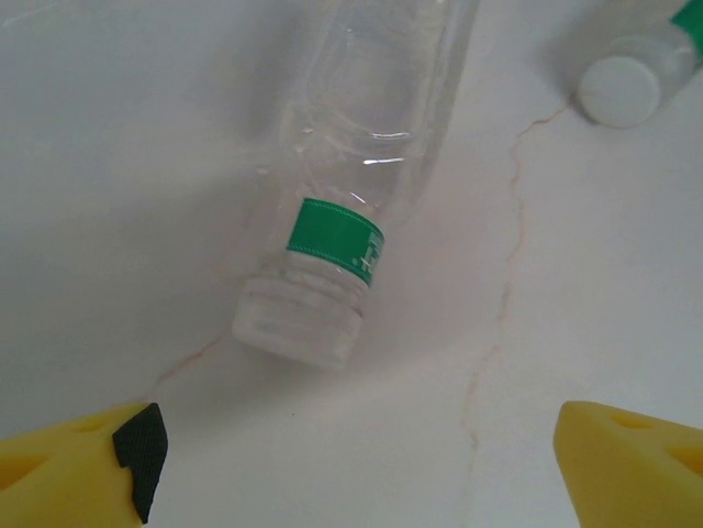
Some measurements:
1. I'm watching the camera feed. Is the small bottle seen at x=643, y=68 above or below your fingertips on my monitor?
above
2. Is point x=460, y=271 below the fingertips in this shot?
no
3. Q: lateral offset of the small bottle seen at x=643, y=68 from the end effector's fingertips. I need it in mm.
right: 126 millimeters
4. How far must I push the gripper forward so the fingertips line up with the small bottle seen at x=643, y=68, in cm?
13.9 centimeters
